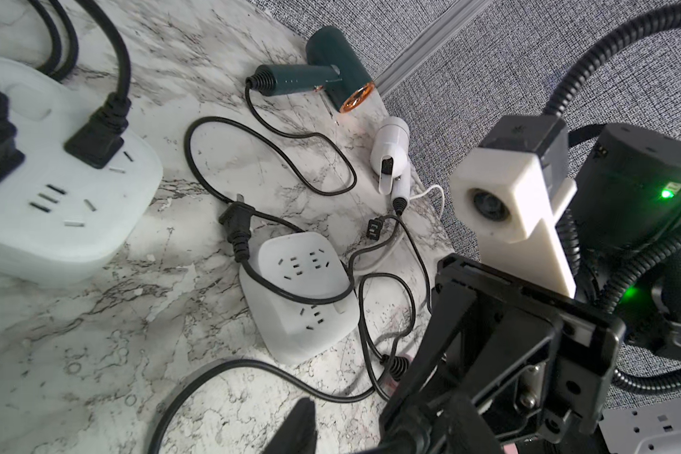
Which way would a fan aimed from the black plug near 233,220 at the white socket block near 44,230 push the air, left or right as seen by the camera? Left
Sweeping the white socket block near 44,230 farther from the black plug: fingers go on which side of the white socket block near 44,230, right or left, in the camera view? Right
Leaving out the nearer of the black plug and the white socket block near 44,230 to the camera, is the black plug the one left? Yes
